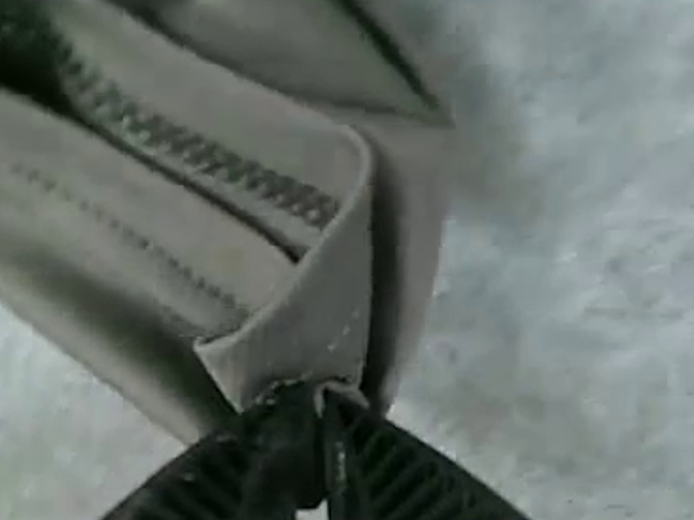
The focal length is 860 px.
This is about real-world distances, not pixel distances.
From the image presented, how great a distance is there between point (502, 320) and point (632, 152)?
45 millimetres

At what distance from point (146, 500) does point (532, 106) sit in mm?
97

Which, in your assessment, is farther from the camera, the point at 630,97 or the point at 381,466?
the point at 630,97

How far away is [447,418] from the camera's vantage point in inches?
7.72

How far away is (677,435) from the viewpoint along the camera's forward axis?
0.610 feet

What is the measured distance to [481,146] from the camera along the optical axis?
0.162 metres

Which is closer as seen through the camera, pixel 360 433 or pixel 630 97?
pixel 360 433

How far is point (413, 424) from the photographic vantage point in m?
0.198

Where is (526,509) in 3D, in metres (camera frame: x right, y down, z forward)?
(0.043, 0.060, 0.203)

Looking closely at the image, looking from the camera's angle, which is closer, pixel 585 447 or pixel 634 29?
pixel 634 29

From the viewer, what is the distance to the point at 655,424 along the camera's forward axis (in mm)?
186

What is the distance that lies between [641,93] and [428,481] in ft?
0.271

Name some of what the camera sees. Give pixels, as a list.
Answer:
- olive shirt [133,233]

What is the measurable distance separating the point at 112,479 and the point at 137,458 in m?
0.012

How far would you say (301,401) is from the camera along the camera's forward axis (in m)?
0.128

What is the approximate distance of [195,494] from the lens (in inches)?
4.13

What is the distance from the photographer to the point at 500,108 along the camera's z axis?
0.157 m

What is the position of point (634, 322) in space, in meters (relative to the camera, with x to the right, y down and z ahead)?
(0.059, 0.013, 0.174)
